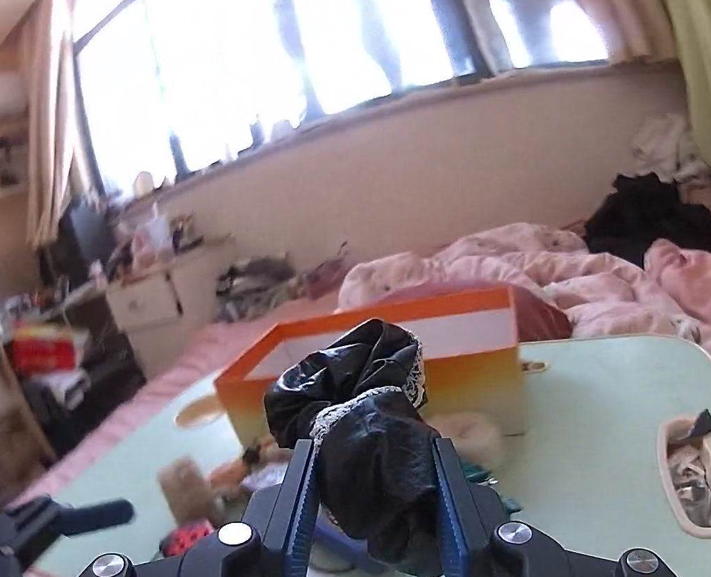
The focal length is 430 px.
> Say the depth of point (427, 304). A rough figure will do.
approx. 40 centimeters
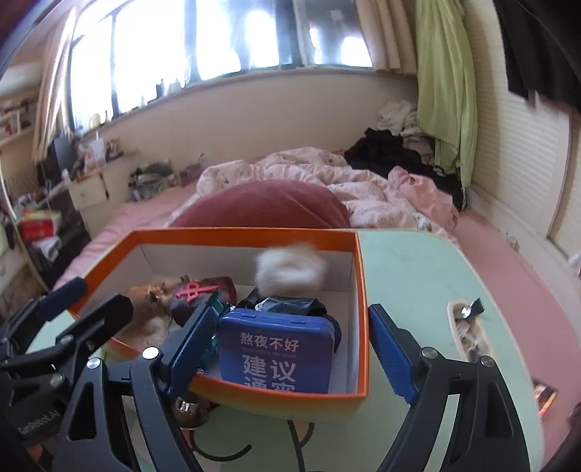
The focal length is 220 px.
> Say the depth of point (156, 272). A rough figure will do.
approx. 24 centimeters
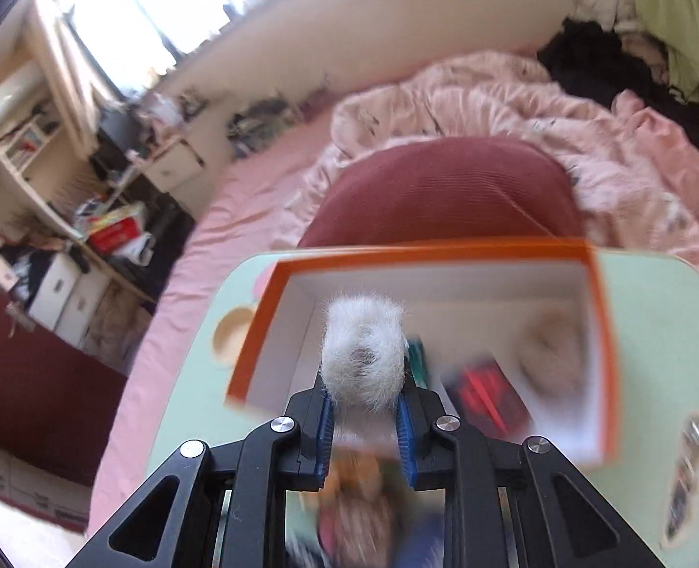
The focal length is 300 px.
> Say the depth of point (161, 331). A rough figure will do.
approx. 76 centimeters
